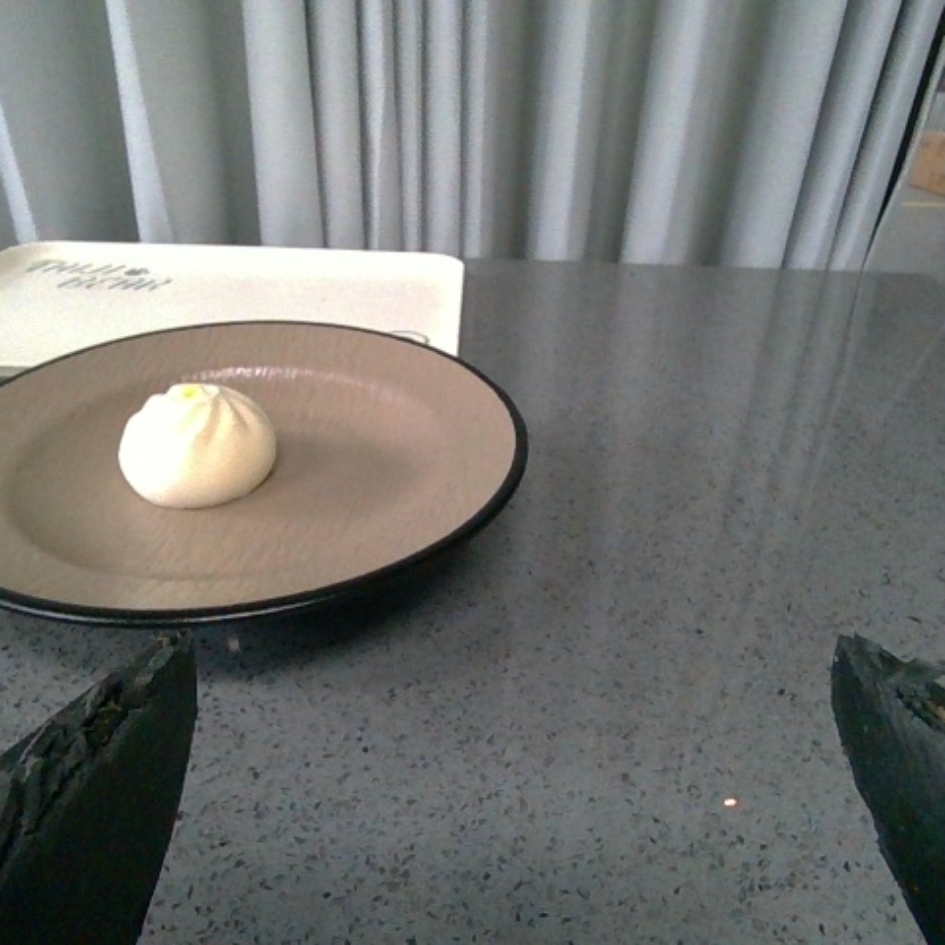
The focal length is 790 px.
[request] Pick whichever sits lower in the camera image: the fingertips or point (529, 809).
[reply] Point (529, 809) is lower in the camera image.
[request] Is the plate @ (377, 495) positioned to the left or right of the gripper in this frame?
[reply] Left, judging by the image.
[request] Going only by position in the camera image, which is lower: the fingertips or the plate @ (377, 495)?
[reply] In the camera image, the fingertips appear lower than the plate @ (377, 495).
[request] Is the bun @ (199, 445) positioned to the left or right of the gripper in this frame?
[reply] Left, judging by the image.
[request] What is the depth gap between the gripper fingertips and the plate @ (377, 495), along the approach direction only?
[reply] The plate @ (377, 495) is 0.192 m ahead.
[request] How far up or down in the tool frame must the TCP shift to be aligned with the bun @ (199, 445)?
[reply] Move the gripper 0.064 m down.
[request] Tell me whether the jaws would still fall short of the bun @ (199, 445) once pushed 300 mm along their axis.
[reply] No.
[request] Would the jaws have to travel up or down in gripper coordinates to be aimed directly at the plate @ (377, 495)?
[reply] It's down in the gripper's frame.
